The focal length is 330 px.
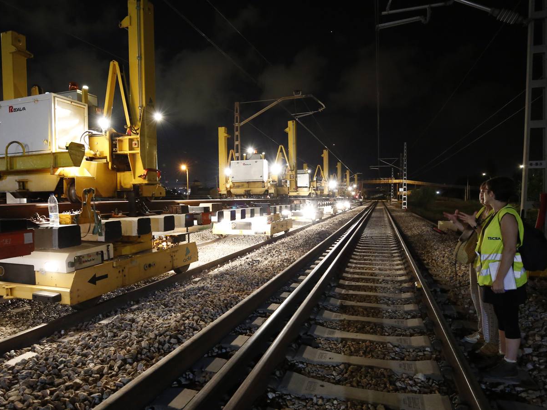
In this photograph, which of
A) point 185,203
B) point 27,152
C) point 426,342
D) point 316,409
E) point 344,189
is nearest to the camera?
point 316,409

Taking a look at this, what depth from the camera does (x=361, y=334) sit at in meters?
3.77

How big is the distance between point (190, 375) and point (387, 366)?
5.85 ft

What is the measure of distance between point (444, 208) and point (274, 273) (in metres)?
44.5

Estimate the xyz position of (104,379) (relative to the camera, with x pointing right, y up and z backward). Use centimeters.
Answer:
(-144, -148, -266)

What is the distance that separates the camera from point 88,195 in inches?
172

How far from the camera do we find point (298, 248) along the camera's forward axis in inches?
382

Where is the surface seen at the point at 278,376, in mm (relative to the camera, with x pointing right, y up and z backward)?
(32, -1476, -2824)

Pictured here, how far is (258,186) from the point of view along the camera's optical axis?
1555 cm

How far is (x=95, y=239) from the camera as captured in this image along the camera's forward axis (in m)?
4.38

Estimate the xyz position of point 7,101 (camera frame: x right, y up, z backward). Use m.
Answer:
(-4.43, 1.72, -5.07)

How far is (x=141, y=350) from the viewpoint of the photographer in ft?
10.2

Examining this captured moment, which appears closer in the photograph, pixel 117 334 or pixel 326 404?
pixel 326 404

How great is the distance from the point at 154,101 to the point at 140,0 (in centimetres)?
172

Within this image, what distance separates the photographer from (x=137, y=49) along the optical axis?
5601 mm

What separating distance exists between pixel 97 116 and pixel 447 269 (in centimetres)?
768

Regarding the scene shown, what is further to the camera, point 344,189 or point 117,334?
point 344,189

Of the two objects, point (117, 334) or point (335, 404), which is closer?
point (335, 404)

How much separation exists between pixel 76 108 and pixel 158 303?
3535 millimetres

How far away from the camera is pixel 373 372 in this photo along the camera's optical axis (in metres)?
2.95

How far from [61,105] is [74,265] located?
275 cm

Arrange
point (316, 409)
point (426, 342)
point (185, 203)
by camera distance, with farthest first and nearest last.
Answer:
point (185, 203) → point (426, 342) → point (316, 409)

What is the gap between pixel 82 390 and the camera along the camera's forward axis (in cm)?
250
